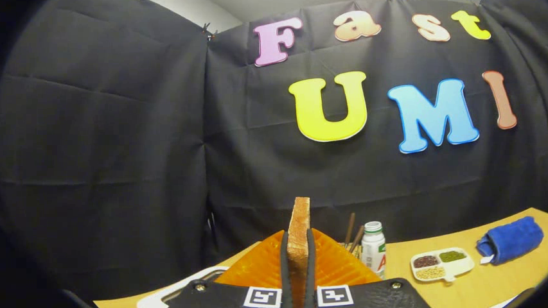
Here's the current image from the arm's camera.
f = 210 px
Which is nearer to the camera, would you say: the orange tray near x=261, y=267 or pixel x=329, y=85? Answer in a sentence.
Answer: Between the orange tray near x=261, y=267 and pixel x=329, y=85, the one more in the foreground is the orange tray near x=261, y=267.
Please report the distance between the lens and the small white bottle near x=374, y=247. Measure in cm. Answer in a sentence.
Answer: The camera is separated from the small white bottle near x=374, y=247 by 35.6 cm.
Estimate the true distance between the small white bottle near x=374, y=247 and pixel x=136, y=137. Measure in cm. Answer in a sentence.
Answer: The direct distance between the small white bottle near x=374, y=247 and pixel x=136, y=137 works out to 87.1 cm.
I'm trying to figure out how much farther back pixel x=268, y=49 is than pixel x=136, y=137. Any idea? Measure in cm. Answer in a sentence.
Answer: The range offset of pixel x=268, y=49 beyond pixel x=136, y=137 is 21.5 cm.
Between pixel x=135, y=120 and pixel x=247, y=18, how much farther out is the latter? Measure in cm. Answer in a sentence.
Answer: The depth gap between pixel x=135, y=120 and the farther pixel x=247, y=18 is 109.7 cm.
